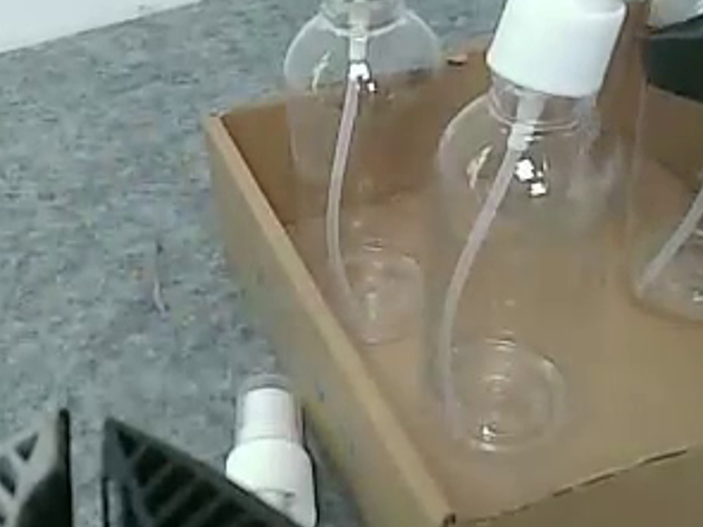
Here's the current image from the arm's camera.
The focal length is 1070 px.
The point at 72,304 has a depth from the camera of 12.1 inches.
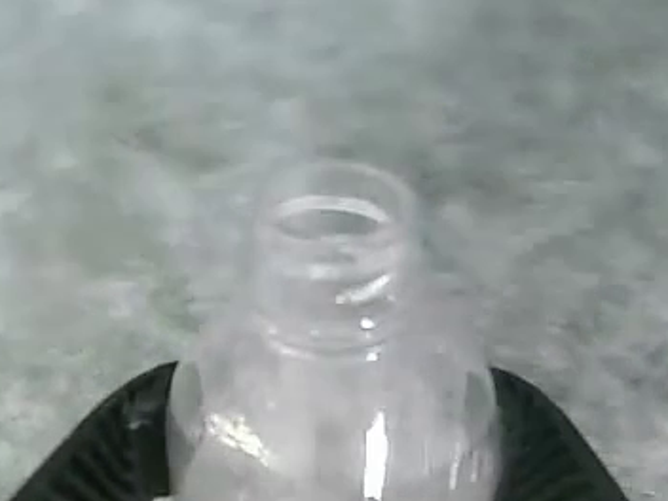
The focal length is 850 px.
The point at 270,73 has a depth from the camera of 5.3 inches.
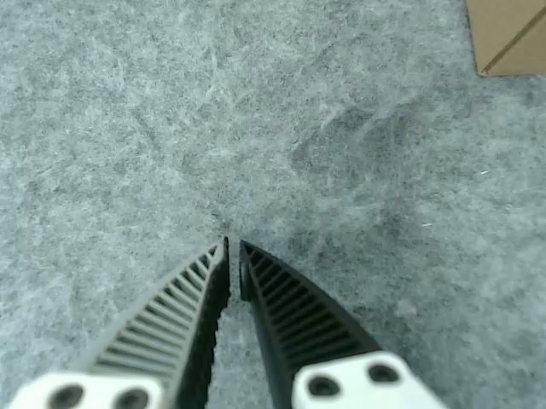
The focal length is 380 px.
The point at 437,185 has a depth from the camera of 5.9 inches.
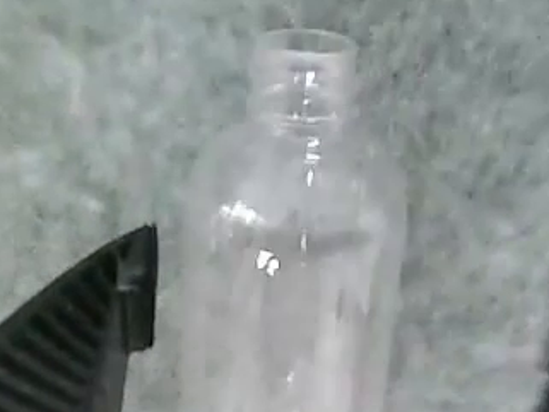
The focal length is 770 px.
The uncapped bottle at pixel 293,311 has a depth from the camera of 6.4 inches.
